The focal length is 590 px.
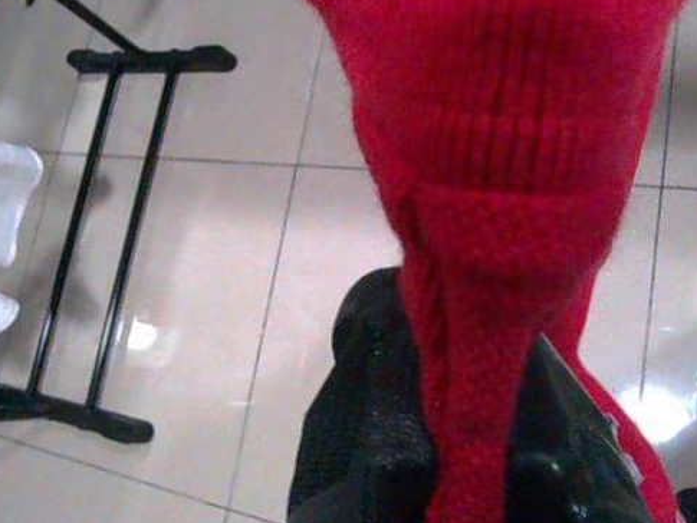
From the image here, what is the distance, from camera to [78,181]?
1.100 m

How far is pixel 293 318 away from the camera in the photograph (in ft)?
2.923

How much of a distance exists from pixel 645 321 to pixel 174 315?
2.321 feet

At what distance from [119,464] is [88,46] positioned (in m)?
0.786

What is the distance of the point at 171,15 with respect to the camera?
1.095 m

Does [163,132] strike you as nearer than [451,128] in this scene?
No

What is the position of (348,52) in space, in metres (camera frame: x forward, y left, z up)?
(0.062, 0.000, 0.022)

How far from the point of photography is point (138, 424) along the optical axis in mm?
946

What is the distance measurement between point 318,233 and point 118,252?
38.0 centimetres

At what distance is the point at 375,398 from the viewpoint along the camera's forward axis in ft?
0.205

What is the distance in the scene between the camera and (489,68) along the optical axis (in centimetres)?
5.3

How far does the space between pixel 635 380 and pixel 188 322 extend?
2.184 feet

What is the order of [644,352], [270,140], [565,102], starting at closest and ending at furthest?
[565,102] → [644,352] → [270,140]

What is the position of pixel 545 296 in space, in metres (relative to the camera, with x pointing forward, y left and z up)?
(0.054, -0.019, -0.003)

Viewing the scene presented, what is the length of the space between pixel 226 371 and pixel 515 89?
2.970 feet

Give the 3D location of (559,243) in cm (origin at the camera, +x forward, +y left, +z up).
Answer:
(5.3, -2.0, 0.2)

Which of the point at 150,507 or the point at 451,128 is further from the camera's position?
the point at 150,507

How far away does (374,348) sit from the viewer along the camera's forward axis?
0.221 feet

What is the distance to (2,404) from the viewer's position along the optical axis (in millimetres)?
1020

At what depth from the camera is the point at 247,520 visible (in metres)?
0.862

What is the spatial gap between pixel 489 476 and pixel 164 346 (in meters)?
0.973

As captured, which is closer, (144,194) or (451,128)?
(451,128)

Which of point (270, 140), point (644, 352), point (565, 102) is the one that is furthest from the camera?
point (270, 140)
